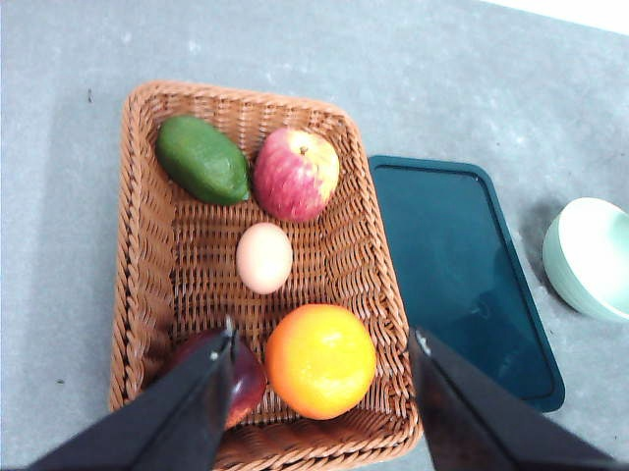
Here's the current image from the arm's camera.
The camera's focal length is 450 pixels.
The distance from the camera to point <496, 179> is 54.0 centimeters.
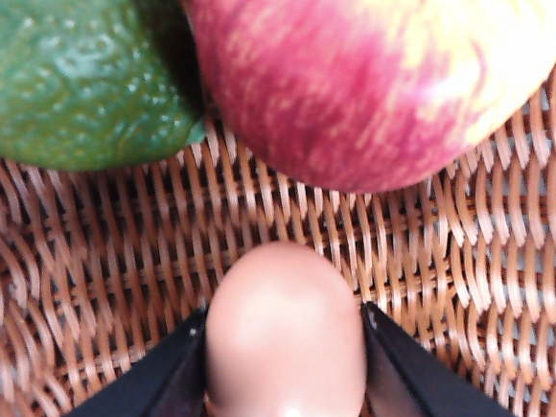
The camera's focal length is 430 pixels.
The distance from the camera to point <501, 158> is 11.8 centimeters.
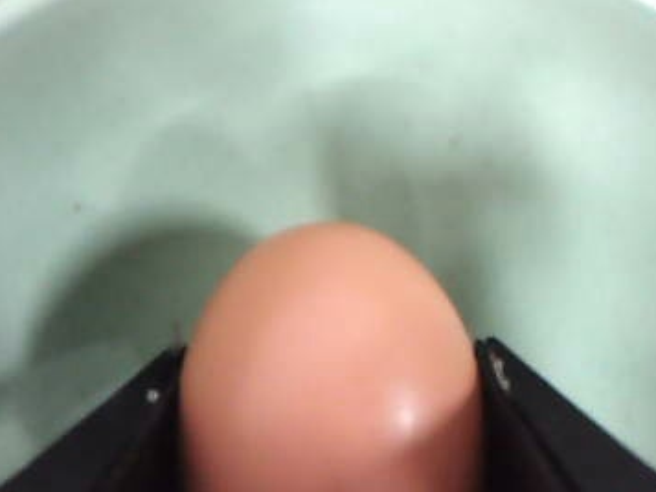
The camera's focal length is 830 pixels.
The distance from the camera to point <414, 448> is 9.9 centimeters.
